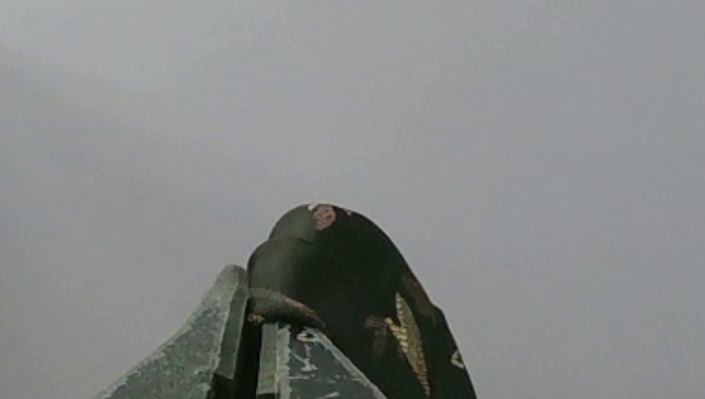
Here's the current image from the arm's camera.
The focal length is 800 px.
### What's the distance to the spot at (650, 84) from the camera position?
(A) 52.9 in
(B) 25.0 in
B

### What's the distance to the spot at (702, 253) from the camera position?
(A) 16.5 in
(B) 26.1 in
B

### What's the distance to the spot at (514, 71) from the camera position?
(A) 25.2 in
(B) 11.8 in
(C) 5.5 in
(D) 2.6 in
A

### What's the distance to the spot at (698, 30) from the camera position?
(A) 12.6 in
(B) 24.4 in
B

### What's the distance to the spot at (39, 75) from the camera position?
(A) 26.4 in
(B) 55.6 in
A

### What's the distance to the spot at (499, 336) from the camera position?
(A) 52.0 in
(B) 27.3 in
B

